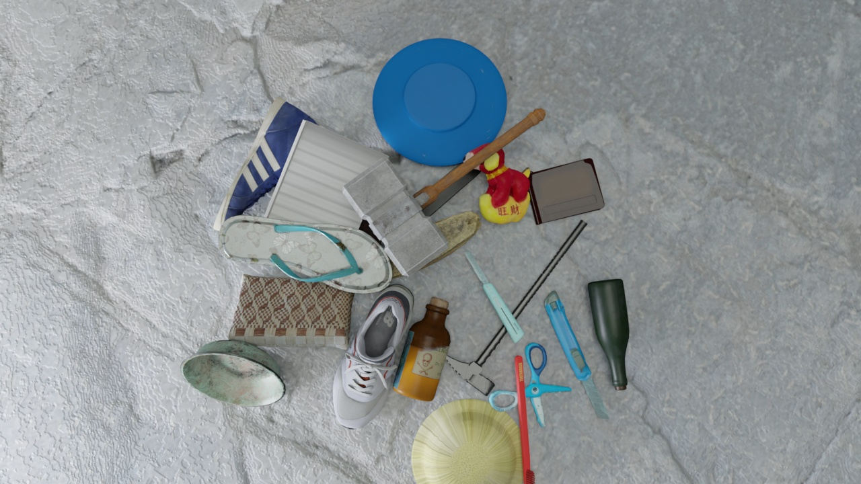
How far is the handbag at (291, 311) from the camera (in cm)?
96.2
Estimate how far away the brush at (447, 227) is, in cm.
99.4
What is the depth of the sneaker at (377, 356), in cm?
93.6
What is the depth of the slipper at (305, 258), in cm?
93.0
